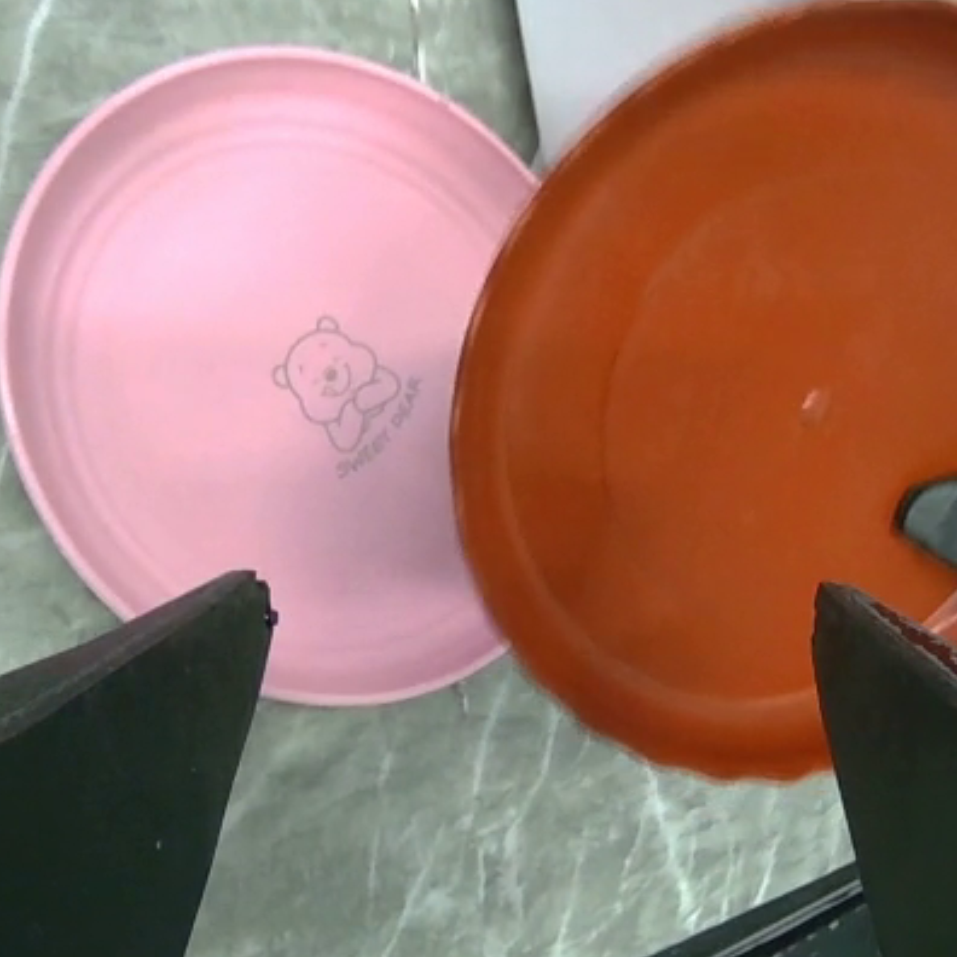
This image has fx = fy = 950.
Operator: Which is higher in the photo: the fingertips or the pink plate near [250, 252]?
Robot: the pink plate near [250, 252]
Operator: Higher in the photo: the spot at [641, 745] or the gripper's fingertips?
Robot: the gripper's fingertips
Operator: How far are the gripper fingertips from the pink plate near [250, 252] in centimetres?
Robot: 20.0
